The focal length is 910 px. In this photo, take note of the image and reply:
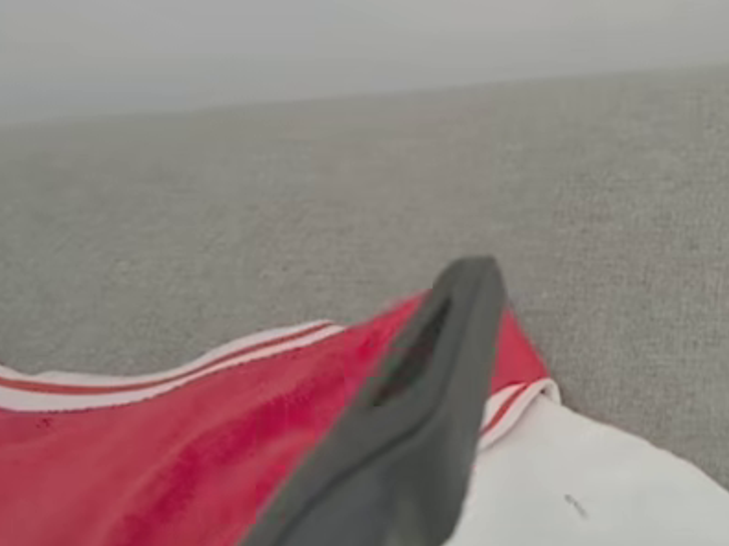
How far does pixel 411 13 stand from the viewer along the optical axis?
0.598 meters

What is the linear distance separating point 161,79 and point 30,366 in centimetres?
36.4

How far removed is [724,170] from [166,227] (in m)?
0.229

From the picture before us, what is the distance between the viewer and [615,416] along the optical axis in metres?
0.255

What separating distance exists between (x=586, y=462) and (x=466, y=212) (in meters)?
0.152

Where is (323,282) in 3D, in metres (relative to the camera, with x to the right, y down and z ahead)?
(-0.013, 0.003, 0.349)

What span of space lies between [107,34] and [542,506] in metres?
0.553

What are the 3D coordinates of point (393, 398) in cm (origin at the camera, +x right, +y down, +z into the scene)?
(0.3, 1.1, 8.9)

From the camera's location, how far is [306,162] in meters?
0.424

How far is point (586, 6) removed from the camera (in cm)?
55.4

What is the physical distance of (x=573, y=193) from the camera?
338mm

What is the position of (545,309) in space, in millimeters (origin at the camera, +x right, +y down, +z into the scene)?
(57, 12, 296)

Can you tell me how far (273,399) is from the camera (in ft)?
0.918

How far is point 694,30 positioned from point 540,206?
0.274 m

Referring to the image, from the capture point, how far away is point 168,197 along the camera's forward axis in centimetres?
43.7

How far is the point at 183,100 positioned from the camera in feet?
2.296

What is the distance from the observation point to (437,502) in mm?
87
